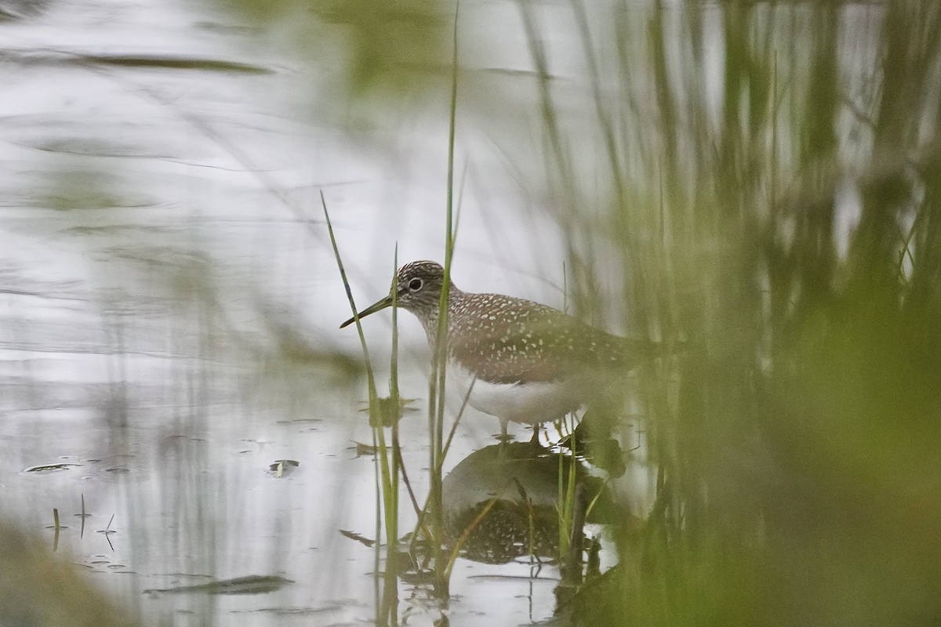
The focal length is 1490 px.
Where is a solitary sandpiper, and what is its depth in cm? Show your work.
Pixel: (512, 349)
Opposite edges: (385, 298), (605, 385)
Apparent size = sqrt((605 - 385)**2 + (385 - 298)**2) = 237 px
Actual size ~ 15.4 cm
Distance = focal length * actual size / apparent size = 1490 * 15.4 / 237 = 96.8 cm
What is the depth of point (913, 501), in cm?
48.7
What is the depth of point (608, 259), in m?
0.57
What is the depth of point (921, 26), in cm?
53.1
